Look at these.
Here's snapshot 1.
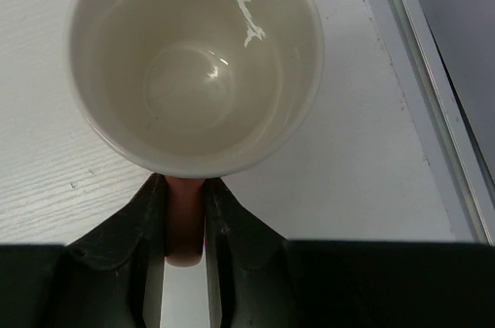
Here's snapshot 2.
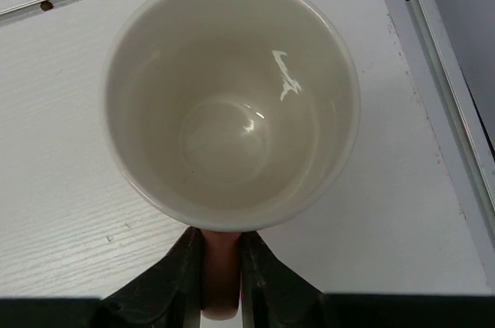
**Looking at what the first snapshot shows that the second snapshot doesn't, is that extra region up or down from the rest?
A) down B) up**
A

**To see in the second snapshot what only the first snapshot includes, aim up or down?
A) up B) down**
B

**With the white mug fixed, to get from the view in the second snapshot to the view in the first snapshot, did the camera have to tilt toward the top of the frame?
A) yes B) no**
B

